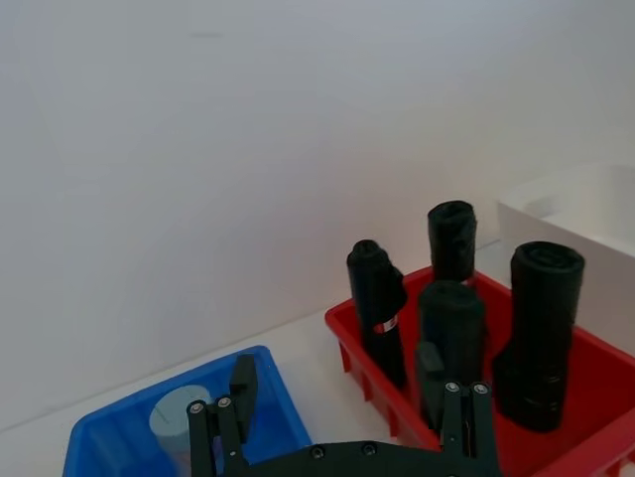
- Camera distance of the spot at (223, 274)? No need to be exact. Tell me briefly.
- The spot at (223, 274) sits about 46cm away.
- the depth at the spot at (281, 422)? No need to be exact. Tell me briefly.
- I'd estimate 35cm.
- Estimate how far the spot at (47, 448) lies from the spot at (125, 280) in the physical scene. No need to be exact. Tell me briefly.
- They're about 18cm apart.
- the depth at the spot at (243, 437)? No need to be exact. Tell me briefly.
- Depth: 15cm.
